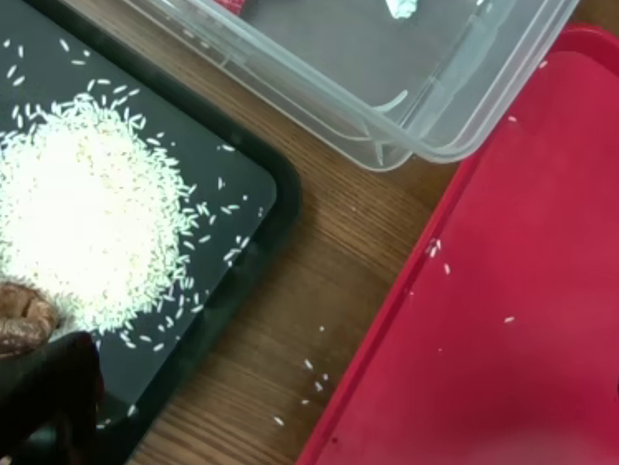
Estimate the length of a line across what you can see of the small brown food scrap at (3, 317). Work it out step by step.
Real size ≈ 3.5 cm
Edge pixels: (3, 283), (3, 356)
Size in the image = 356 - 283 = 73 px
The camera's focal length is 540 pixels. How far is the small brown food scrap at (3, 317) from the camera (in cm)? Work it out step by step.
Depth = focal length × real size / size in the image = 540 × 3.5 / 73 = 25.9 cm
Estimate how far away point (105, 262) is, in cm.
28.8
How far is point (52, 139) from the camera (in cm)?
28.2
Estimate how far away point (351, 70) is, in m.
0.314
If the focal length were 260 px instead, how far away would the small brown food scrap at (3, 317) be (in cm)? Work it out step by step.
Depth = focal length × real size / size in the image = 260 × 3.5 / 73 = 12.5 cm
